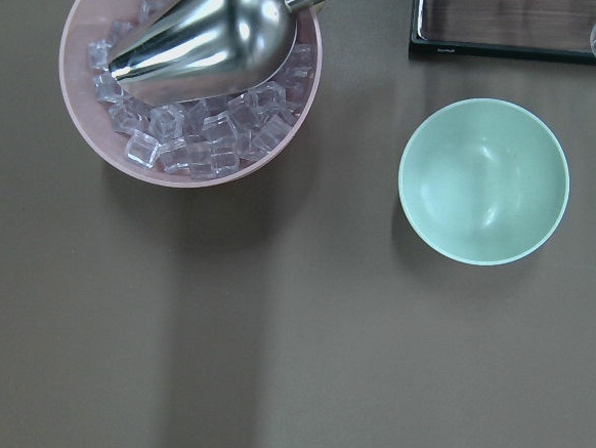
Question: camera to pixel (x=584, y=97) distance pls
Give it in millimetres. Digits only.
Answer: 435

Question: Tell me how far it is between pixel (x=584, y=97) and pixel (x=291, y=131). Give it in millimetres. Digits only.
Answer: 289

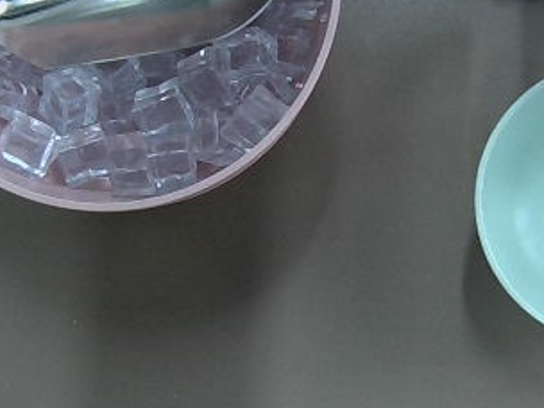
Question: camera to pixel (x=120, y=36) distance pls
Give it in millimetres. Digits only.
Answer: 379

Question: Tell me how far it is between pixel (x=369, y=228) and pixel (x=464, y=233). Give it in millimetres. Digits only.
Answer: 50

